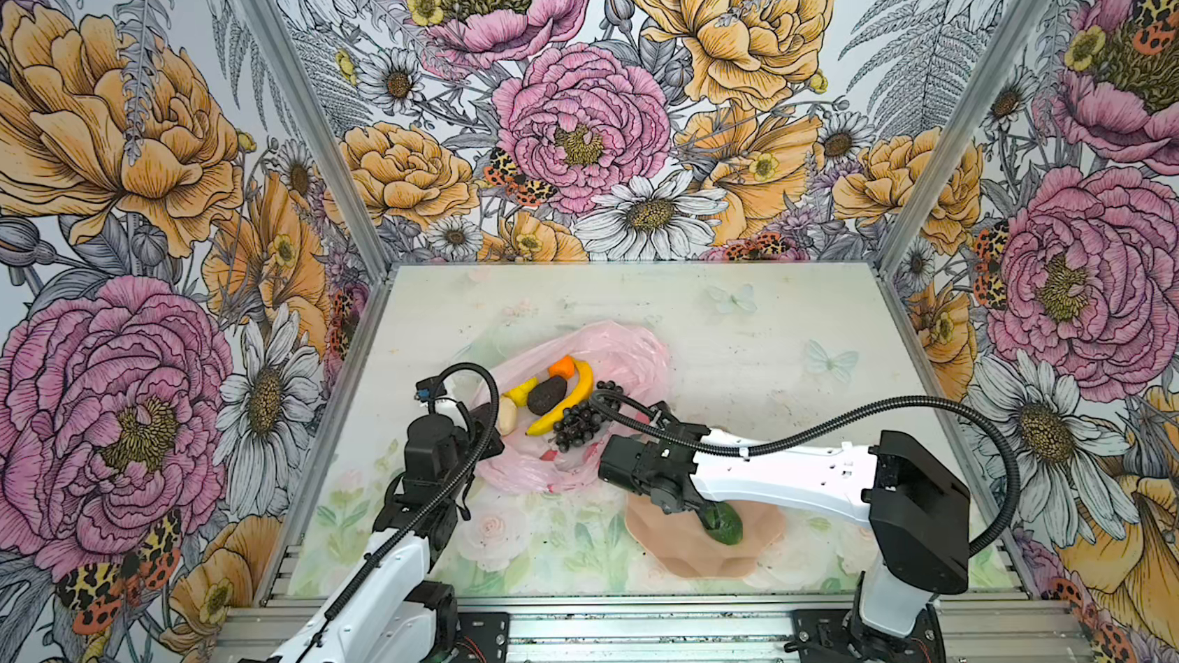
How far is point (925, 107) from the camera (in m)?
0.99
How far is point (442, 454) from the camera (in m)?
0.66
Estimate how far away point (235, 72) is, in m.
0.80
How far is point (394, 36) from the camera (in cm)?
88.9
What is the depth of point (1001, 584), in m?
0.81
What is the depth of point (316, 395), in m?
1.02
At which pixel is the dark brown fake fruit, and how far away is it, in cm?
(543, 395), 95.6 cm
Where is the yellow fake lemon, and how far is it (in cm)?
(520, 394), 95.7 cm
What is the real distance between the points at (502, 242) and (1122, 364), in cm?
109.8
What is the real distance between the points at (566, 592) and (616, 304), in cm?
58.3
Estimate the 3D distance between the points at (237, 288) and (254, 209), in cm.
13.1
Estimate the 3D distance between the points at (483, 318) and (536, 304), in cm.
11.9
